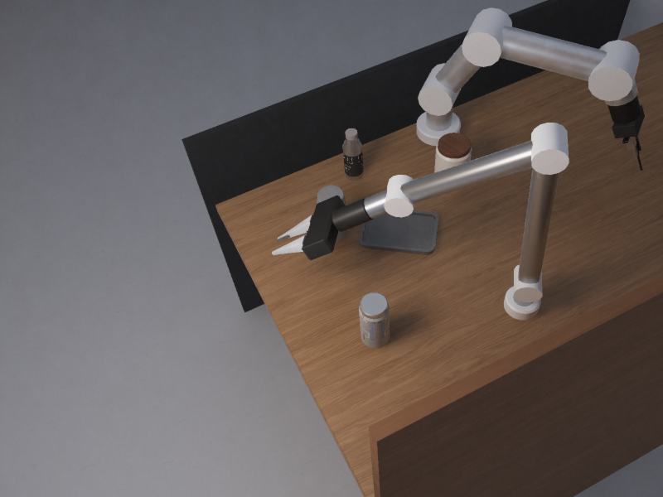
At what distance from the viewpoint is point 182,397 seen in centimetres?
213.7

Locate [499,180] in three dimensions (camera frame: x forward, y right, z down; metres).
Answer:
(1.621, 0.430, -0.173)

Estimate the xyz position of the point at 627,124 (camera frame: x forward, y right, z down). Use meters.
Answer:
(1.445, 0.678, -0.283)

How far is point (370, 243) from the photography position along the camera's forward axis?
1529 millimetres

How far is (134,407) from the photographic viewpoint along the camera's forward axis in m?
2.127

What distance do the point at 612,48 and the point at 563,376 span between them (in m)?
0.848

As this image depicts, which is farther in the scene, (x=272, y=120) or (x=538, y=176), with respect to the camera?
(x=272, y=120)

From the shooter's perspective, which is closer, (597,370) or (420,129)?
(597,370)

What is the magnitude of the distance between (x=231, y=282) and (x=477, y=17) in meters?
1.363

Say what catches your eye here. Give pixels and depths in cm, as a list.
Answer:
- jar (375,320): 126.5 cm
- tray (401,233): 154.0 cm
- bottle (352,156): 158.9 cm

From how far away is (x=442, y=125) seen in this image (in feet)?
5.521

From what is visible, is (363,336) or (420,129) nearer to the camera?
(363,336)

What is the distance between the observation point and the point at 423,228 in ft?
5.064

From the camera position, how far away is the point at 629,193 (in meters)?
1.562

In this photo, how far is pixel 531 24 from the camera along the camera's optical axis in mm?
1919

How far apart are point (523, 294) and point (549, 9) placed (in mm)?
1049

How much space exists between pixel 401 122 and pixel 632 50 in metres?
0.735

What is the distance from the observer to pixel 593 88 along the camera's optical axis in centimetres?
140.0
